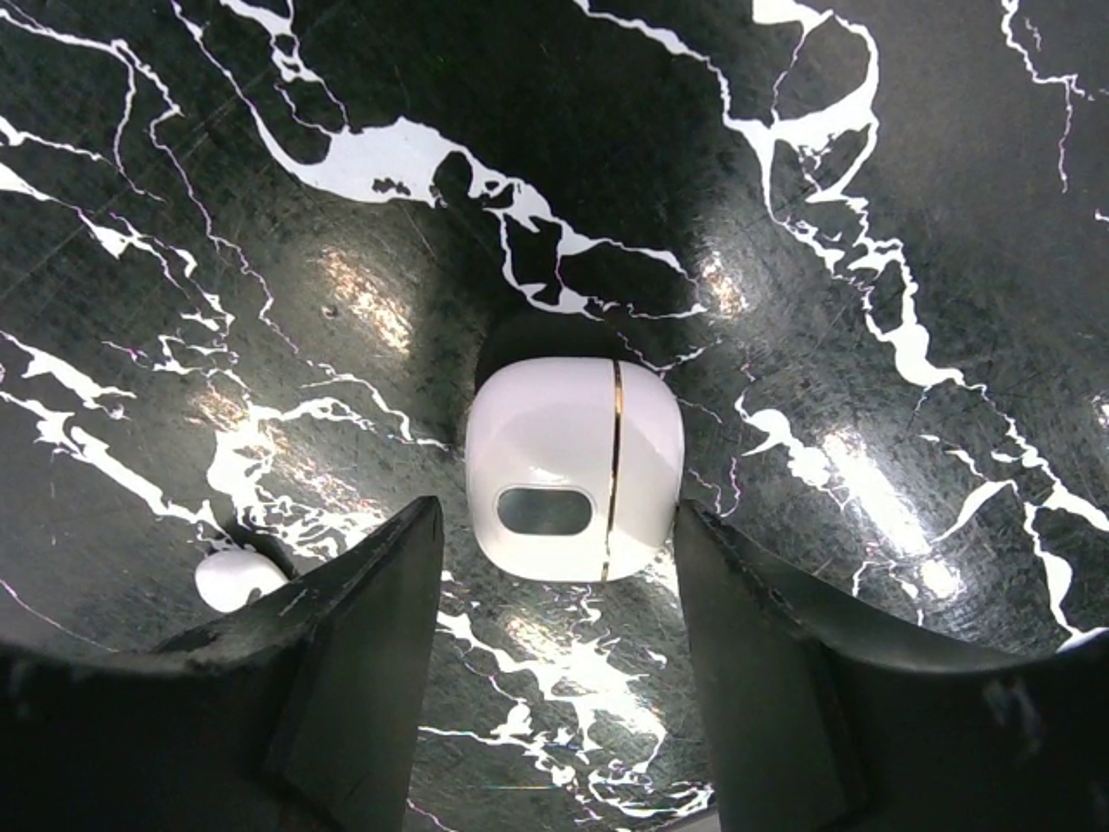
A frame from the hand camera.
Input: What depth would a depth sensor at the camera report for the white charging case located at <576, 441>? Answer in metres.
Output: 0.123 m.
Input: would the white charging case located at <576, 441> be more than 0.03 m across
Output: Yes.
